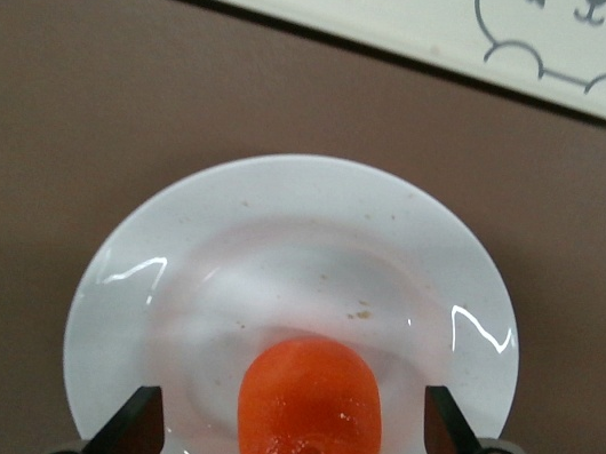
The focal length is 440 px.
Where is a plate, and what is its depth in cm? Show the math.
Position in the image: (296, 212)
Edges: (66, 326), (516, 326)
Span in pixels = 516 - 66 = 450 px
Actual span ~ 21.7 cm
Depth = focal length * actual span / span in pixels = 440 * 21.7 / 450 = 21.2 cm
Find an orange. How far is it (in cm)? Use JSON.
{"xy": [309, 432], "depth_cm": 19.2}
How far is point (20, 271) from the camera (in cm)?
23.7
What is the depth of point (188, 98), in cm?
22.0
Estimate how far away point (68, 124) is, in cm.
22.0
